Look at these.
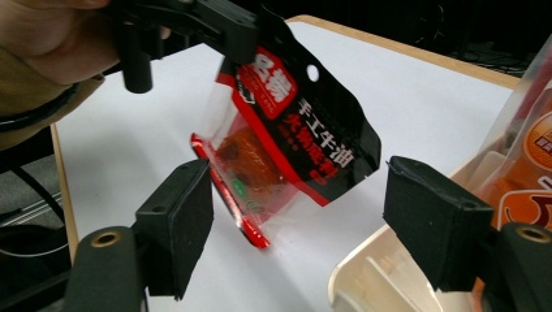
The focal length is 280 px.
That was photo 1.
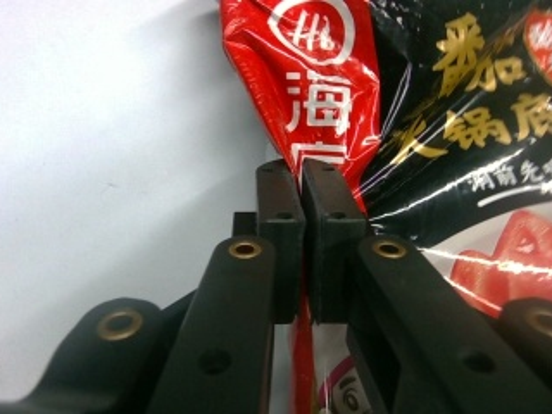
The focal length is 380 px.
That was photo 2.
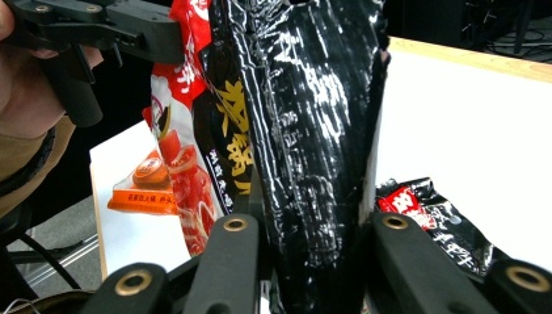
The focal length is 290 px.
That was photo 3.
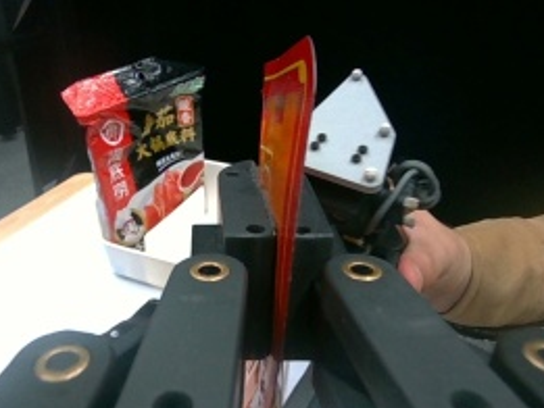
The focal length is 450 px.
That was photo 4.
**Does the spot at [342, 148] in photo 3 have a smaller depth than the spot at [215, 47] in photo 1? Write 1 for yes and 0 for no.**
1

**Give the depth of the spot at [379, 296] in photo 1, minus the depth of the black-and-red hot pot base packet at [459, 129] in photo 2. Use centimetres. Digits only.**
6.0

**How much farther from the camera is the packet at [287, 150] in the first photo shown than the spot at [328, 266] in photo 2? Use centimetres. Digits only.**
9.5

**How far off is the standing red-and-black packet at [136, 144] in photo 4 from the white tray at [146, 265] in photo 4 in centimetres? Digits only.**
12.2

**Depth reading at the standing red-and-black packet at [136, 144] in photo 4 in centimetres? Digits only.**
44.6

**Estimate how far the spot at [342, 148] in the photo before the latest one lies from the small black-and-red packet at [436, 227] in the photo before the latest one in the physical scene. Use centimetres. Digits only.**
20.8

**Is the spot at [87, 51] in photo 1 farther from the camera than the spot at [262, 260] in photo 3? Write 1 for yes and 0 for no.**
1

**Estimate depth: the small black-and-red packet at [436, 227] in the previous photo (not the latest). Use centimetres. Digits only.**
22.8

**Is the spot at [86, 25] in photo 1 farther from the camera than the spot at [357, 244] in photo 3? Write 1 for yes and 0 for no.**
1

